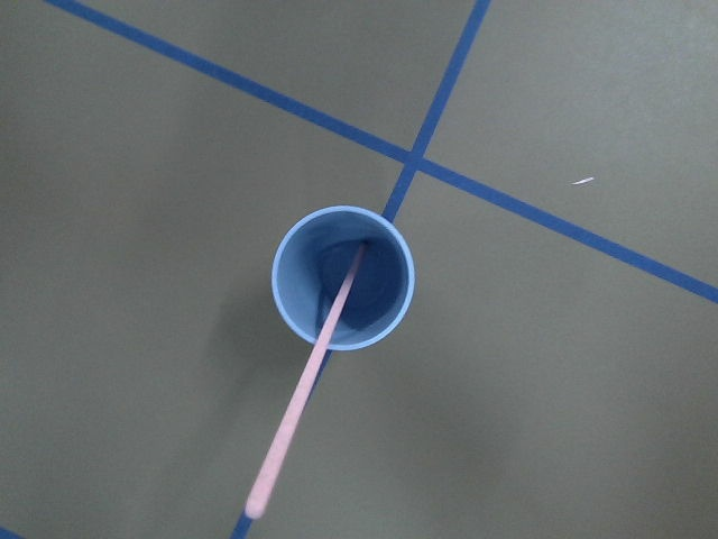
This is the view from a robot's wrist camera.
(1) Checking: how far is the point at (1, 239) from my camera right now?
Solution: 40.4 cm
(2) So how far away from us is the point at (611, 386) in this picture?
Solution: 38.1 cm
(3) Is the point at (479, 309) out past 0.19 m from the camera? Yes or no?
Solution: Yes
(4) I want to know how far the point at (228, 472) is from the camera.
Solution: 39.7 cm
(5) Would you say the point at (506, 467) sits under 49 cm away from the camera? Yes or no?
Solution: Yes
